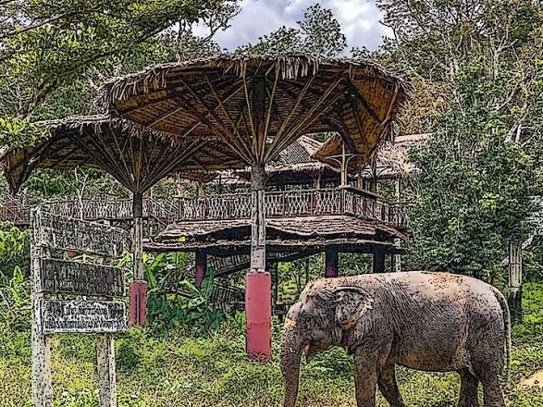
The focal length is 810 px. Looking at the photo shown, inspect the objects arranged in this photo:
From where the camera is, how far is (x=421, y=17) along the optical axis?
34590mm

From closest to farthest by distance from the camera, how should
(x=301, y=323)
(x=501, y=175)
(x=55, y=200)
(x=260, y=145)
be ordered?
(x=301, y=323)
(x=260, y=145)
(x=501, y=175)
(x=55, y=200)

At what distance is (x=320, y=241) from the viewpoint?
20.8m

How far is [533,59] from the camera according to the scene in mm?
28528

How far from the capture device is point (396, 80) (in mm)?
15603

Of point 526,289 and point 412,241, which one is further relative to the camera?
point 526,289

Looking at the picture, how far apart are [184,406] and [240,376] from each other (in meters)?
3.04

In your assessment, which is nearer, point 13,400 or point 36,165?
point 13,400

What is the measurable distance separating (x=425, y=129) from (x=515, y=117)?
26.8 ft

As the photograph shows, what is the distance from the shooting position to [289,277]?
3322 centimetres

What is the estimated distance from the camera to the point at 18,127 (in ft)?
34.5

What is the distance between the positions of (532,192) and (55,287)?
1640cm

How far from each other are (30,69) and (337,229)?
366 inches

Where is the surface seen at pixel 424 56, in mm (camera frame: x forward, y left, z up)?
(36098, -6724, 6465)

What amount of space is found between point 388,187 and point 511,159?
14.7 meters

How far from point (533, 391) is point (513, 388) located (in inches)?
60.3

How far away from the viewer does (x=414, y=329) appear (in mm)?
11845

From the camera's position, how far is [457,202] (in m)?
20.3

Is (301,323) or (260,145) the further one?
(260,145)

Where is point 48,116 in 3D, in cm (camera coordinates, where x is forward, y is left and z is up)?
(2642, 731, 287)

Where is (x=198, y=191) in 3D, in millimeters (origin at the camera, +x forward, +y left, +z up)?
(27962, 2523, 399)

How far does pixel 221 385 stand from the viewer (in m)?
14.7

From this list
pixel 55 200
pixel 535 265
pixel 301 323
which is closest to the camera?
pixel 301 323
